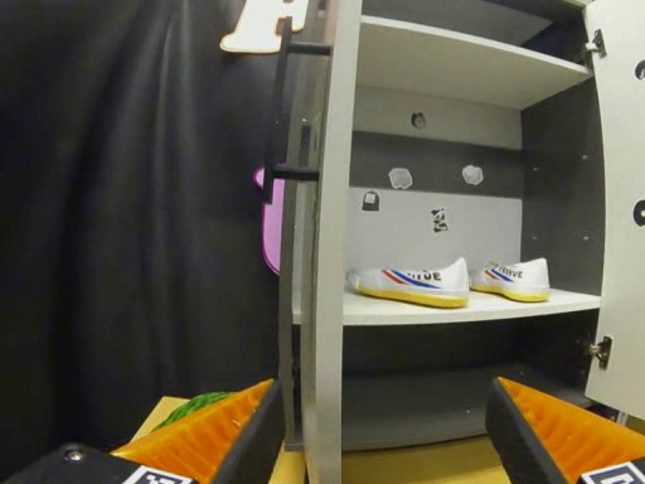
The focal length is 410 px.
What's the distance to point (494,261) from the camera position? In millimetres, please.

788

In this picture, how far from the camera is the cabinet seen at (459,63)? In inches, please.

23.9

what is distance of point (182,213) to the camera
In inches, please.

37.7

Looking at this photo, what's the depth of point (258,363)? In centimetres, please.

96.3

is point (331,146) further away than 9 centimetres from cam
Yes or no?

Yes.

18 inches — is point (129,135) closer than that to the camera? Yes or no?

No.

